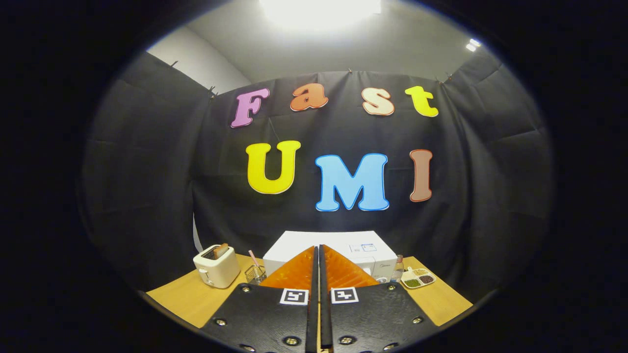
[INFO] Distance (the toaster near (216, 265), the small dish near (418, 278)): 32.2 inches
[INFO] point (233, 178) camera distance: 31.7 inches
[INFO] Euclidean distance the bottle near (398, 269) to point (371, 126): 28.8 inches
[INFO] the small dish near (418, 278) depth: 18.8 inches
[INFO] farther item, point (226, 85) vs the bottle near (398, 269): point (226, 85)
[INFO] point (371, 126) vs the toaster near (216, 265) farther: point (371, 126)
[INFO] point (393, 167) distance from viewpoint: 27.7 inches
